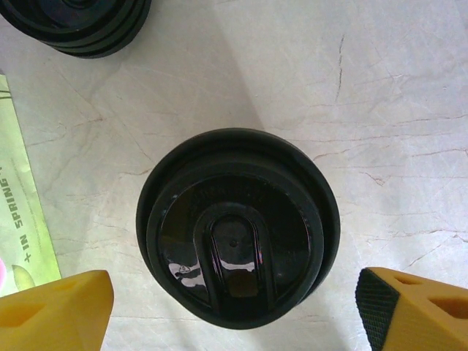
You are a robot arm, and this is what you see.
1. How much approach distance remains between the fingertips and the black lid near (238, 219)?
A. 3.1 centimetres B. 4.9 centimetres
A. 3.1 centimetres
